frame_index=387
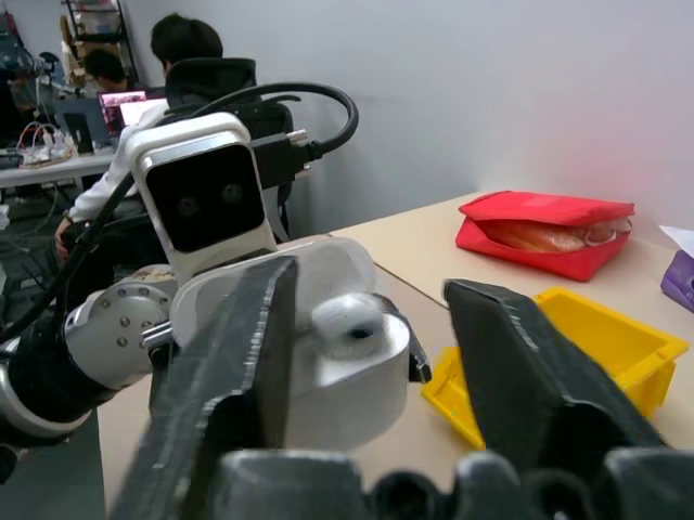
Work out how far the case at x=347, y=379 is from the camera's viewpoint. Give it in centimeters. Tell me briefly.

It's about 11.1 centimetres away.

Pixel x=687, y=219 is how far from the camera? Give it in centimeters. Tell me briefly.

Looks like 58.8 centimetres.

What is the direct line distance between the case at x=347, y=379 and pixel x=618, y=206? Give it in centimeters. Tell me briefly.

Roughly 59.6 centimetres in a straight line.

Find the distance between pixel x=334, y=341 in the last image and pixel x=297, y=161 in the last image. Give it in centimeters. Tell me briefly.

Estimated: 10.1 centimetres.

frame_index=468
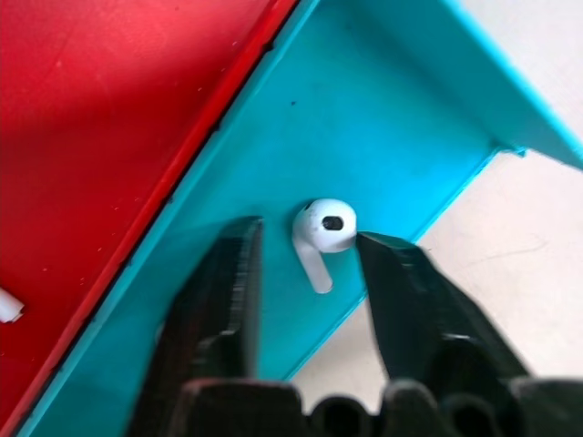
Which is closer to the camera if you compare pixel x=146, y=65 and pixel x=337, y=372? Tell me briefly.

I'd say pixel x=146, y=65.

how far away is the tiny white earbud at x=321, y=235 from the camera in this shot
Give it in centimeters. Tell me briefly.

The camera is 9.6 centimetres from the tiny white earbud at x=321, y=235.

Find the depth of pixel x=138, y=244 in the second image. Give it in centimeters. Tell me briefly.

Its depth is about 8.3 centimetres.

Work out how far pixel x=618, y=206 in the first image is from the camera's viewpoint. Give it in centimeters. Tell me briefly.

56.7 centimetres or so.

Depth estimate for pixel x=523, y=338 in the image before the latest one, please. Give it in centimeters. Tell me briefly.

Maybe 6.7 centimetres.

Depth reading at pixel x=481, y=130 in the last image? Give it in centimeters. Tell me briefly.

11.4 centimetres or so.

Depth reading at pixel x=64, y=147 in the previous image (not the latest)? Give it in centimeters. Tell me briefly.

I'd say 154.5 centimetres.

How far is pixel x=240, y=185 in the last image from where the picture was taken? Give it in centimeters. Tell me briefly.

The depth is 10.4 centimetres.

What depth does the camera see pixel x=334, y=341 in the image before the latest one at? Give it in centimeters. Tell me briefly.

11.5 centimetres from the camera.

